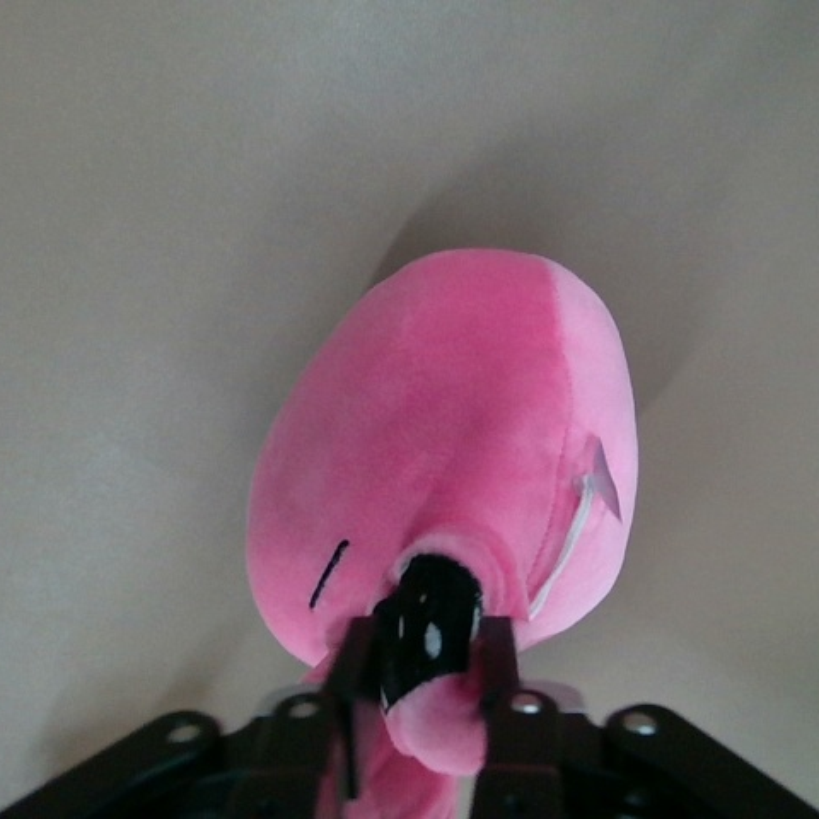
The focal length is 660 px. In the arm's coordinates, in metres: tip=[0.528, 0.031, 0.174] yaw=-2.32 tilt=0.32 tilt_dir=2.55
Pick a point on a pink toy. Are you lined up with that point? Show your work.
Pink toy: pixel (435, 429)
Spot straight below the gripper: (429, 652)
Error right in the image ≈ 0.004 m
Error up in the image ≈ 0.044 m
Image right, in the arm's axes = (cos(yaw), sin(yaw)) = (cos(-2.32), sin(-2.32)) = (-0.681, -0.732)
Image up, in the arm's axes = (-sin(yaw), cos(yaw)) = (0.732, -0.681)
Move = error right · image right + error up · image up = 0.004 · (-0.681, -0.732) + 0.044 · (0.732, -0.681) = (0.029, -0.033) m
Goal = tip + move = (0.528, 0.031) + (0.029, -0.033) = (0.557, -0.002) m
Length of the move = √(0.029² + (-0.033)²) = 0.044 m
Lined up (within 0.02 m)? 0.044 ≥ 0.02, so no
